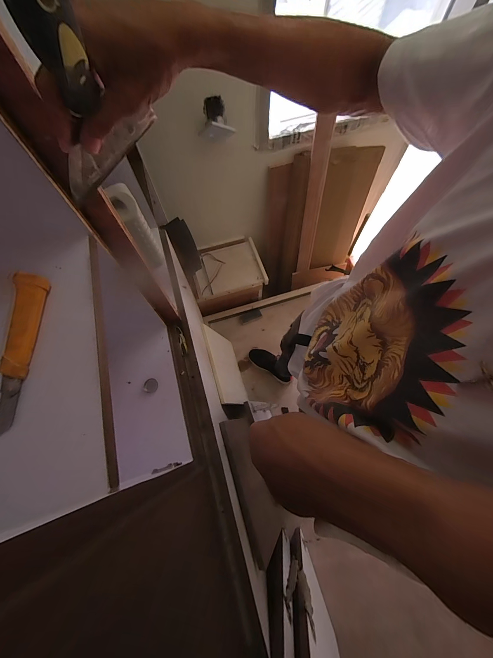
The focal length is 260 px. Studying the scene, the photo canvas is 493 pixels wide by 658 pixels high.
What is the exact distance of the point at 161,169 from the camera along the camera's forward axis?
3.546 feet

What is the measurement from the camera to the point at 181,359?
0.686m

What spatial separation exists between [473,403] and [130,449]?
1.982ft

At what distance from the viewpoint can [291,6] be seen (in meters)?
1.505

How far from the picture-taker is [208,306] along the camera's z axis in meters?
1.412

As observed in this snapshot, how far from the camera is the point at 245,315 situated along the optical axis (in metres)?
1.478

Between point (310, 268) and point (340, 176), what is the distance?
0.540 metres

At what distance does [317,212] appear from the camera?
1.360m

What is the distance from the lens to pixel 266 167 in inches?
44.94

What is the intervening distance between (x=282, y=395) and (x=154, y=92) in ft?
4.235

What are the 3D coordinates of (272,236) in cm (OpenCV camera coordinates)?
(15.0, -53.7, 149.3)

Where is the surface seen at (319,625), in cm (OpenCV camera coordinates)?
(23.2, 94.4, 88.7)

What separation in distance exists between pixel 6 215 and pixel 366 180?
1.359 metres

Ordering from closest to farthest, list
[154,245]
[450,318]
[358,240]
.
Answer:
[450,318] < [154,245] < [358,240]

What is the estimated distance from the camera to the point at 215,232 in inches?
56.72

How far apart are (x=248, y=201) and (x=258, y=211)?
0.264 ft

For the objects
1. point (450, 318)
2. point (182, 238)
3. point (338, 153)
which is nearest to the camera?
point (450, 318)

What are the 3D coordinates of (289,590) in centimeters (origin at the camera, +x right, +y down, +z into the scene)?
(10.4, 63.6, 67.3)

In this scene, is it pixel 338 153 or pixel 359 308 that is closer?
pixel 359 308

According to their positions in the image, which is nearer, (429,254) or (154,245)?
(429,254)

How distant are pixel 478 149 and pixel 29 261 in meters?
0.468

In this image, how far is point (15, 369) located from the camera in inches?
10.96

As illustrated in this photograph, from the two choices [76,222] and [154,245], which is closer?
[76,222]
